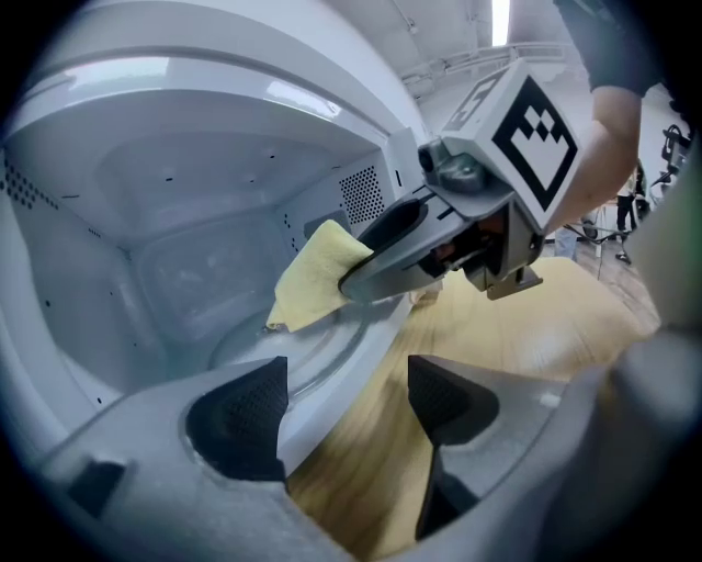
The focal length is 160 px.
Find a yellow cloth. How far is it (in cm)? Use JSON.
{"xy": [308, 293], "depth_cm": 14.6}
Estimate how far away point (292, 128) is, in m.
0.09
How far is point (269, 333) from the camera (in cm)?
18.7
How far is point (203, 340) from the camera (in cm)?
20.7
